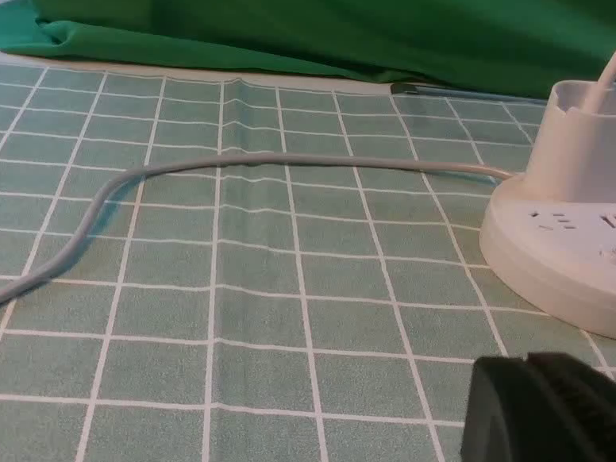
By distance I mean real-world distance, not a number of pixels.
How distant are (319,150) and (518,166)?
5.54 inches

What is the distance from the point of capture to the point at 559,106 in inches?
16.39

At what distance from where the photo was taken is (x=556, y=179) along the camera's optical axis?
418mm

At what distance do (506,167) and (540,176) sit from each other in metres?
0.093

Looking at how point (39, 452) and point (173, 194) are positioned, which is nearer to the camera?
point (39, 452)

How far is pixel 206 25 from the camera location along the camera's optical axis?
23.51 inches

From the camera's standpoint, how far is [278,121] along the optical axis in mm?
535

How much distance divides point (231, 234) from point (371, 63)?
10.81 inches

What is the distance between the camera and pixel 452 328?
1.194 ft

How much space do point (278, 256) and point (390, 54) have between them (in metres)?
0.286

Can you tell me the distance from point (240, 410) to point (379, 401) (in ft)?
0.203

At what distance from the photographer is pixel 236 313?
1.156 ft

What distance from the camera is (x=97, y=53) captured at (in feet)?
1.903

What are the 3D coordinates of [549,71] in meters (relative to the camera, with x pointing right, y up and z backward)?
(0.200, 0.133, -0.617)

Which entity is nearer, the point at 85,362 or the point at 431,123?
the point at 85,362

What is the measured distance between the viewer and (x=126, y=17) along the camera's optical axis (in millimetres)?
587

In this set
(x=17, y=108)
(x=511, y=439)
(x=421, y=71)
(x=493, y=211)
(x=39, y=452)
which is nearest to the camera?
(x=511, y=439)

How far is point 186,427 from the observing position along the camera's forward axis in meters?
0.291

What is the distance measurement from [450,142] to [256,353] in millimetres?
273

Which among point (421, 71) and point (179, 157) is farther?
point (421, 71)

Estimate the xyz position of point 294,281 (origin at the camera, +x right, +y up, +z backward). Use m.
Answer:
(-0.007, -0.027, -0.379)

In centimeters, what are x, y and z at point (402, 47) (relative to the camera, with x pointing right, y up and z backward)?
(7.9, 15.5, -61.1)

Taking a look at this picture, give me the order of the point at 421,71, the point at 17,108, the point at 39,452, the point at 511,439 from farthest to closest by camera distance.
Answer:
the point at 421,71 > the point at 17,108 > the point at 39,452 > the point at 511,439
